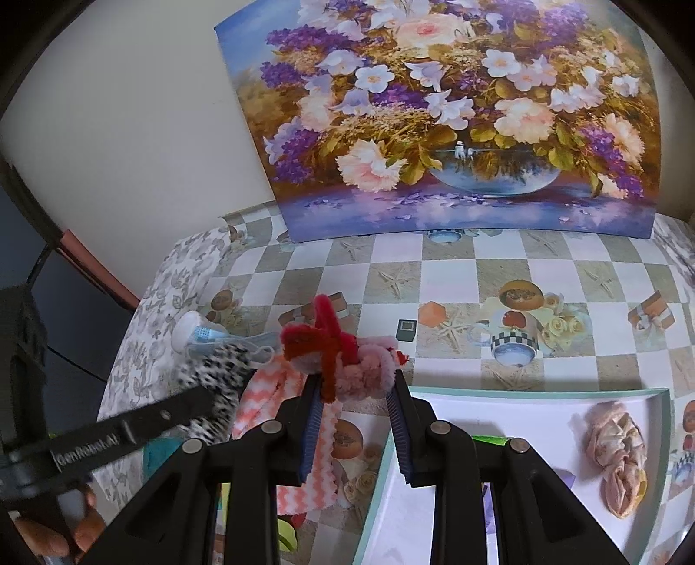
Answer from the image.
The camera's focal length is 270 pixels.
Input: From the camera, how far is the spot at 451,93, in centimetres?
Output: 20.9 cm
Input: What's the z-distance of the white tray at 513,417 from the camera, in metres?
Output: 0.191 m
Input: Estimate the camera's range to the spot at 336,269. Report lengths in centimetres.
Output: 35.7 cm
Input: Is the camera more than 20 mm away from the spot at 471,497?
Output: yes
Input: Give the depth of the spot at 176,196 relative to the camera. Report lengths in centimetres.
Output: 52.2 cm
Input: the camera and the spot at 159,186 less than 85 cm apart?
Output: yes
